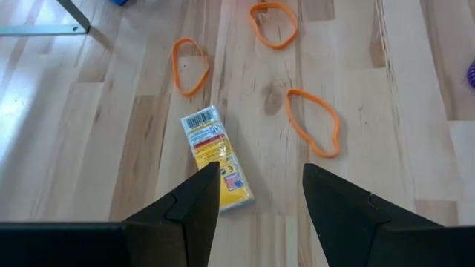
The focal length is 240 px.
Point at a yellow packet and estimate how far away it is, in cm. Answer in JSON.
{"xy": [206, 136], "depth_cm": 22.4}
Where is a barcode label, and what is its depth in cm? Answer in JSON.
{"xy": [202, 118], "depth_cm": 23.1}
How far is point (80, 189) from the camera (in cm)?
24.1
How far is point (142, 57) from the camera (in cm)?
28.6
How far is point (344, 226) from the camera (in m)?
0.072
